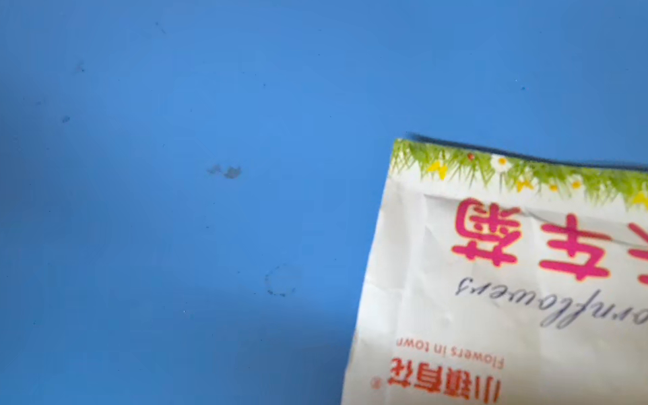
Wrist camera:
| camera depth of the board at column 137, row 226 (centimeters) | 14.6 |
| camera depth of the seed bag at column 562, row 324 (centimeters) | 9.9 |
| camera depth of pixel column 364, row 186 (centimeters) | 13.7 |
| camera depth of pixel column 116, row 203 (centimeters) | 15.1 |
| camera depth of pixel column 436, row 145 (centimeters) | 14.1 |
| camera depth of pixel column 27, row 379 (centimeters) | 12.9 |
